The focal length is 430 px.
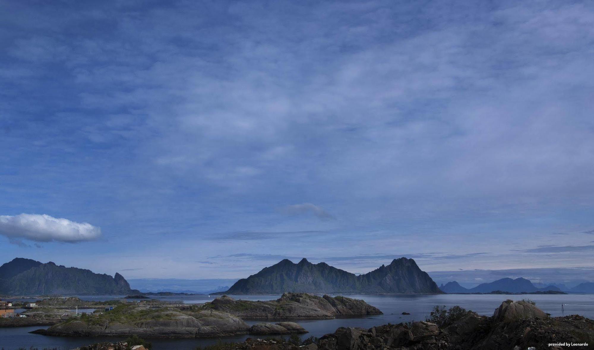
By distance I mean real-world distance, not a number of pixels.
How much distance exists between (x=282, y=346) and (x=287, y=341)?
1895cm

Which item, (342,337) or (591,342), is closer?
(591,342)

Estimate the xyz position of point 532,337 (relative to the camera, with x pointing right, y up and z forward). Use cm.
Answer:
(1729, -1191, 3162)

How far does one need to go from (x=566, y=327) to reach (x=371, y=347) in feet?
52.2

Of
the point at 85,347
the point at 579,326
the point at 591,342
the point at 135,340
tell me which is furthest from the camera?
the point at 135,340

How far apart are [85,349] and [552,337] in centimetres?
4751

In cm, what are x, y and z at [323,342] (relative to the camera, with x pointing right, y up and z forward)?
(283, -1762, 4531)

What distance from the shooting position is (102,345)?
162ft

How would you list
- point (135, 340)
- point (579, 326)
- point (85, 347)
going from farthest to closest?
point (135, 340) → point (85, 347) → point (579, 326)

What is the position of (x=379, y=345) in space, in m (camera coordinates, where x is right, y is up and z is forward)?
(7.54, -15.66, 39.56)

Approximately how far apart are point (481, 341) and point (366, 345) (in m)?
10.0

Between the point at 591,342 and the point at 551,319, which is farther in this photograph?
the point at 551,319

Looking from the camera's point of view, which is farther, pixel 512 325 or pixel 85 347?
pixel 85 347

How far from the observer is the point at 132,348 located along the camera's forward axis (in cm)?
4572

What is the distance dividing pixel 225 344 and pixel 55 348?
37.8m

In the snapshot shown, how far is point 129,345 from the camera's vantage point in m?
53.5

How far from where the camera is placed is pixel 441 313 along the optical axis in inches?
2808

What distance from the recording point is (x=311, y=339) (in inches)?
2282

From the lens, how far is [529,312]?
3781cm

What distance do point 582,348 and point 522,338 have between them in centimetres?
429

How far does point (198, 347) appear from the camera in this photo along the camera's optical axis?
55.2 meters

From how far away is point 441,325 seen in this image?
51.6 metres

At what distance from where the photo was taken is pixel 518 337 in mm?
33000
